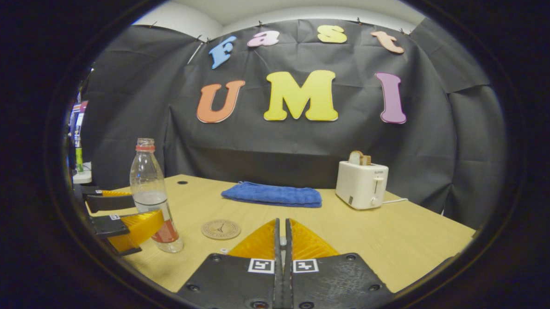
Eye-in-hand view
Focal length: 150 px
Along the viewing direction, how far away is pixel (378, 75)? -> Approximately 0.554 m.
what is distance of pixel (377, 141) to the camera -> Approximately 0.608 m.
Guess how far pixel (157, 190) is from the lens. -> Approximately 0.173 m.
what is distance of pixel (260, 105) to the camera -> Approximately 0.786 m.
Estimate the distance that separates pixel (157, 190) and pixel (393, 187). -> Approximately 0.911 m.
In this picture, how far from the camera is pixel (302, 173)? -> Approximately 0.730 m.
